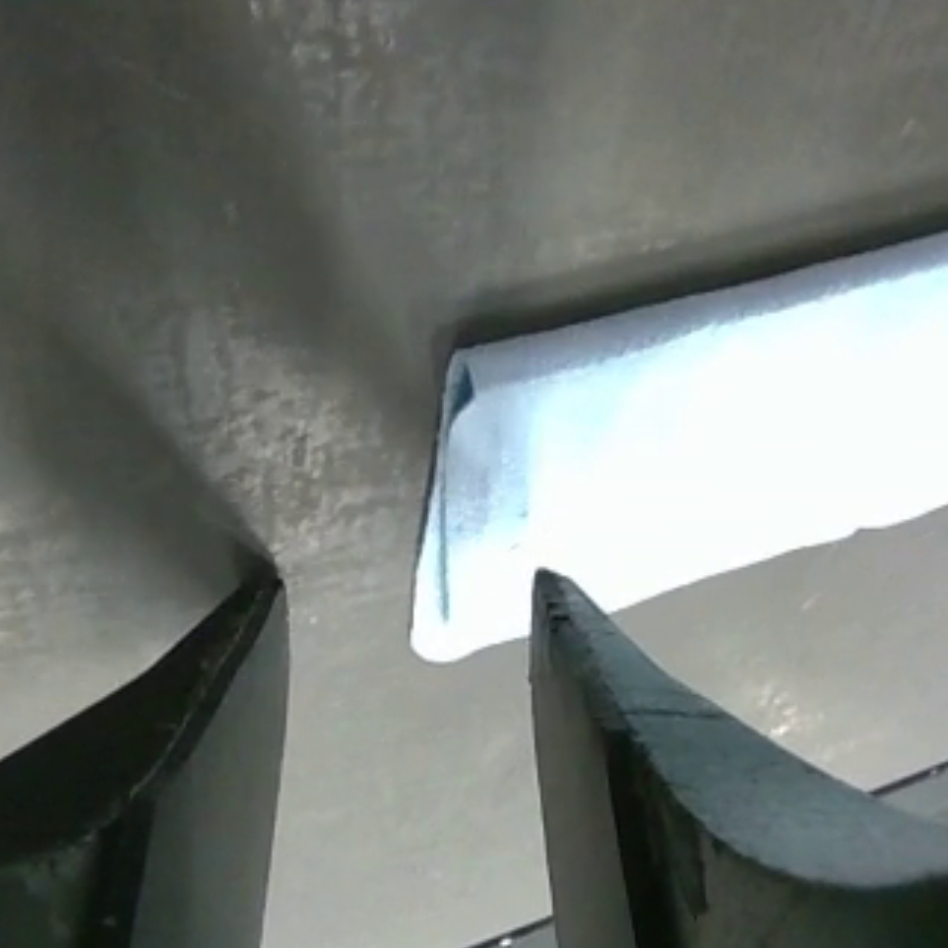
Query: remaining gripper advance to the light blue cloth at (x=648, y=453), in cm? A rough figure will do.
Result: That'd be 2 centimeters.
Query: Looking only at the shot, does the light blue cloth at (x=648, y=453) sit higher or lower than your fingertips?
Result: The light blue cloth at (x=648, y=453) is higher in the shot.
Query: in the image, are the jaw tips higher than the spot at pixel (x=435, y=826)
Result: Yes.
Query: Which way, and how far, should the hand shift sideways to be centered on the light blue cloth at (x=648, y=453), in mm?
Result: Should be 33 millimeters right.
